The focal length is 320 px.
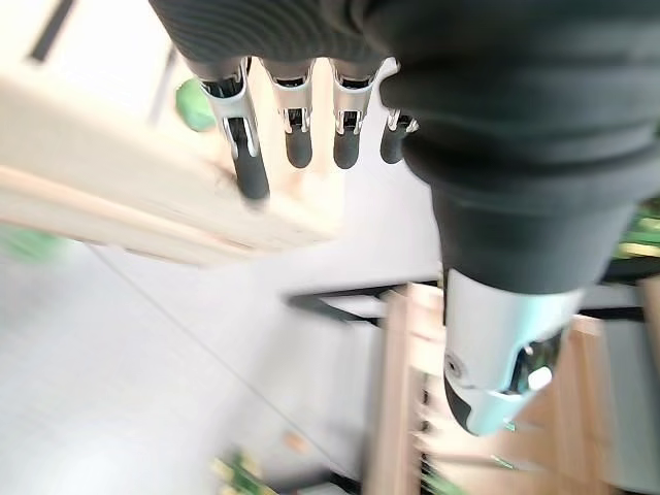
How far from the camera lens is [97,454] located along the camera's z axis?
667mm

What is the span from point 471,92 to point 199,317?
34.08 inches

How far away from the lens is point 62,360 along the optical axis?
65.0 centimetres

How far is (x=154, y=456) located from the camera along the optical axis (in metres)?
0.725

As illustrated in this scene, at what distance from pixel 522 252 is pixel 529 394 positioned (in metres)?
0.046

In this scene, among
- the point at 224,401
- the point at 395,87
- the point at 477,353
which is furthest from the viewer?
the point at 224,401

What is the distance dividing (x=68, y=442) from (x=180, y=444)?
207 mm

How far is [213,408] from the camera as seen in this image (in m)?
0.817

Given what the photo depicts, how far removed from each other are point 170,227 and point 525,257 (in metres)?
0.183

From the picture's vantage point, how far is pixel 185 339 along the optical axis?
0.796 m

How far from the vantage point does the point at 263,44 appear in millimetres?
79

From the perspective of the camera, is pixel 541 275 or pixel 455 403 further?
pixel 455 403

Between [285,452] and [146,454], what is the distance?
0.342 metres

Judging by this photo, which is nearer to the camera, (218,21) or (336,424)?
(218,21)

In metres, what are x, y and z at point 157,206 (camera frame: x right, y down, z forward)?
(-0.090, -0.030, 0.168)

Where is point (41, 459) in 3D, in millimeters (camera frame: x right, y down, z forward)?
(-535, 351, 615)

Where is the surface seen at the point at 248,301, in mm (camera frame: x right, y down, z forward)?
(-244, 98, 907)

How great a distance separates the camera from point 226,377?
0.844 metres

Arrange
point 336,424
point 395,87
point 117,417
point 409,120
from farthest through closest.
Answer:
point 336,424 → point 117,417 → point 409,120 → point 395,87

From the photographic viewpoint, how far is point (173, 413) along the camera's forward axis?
2.492ft

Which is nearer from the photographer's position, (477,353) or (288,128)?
(477,353)

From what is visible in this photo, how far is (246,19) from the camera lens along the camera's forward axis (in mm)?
71
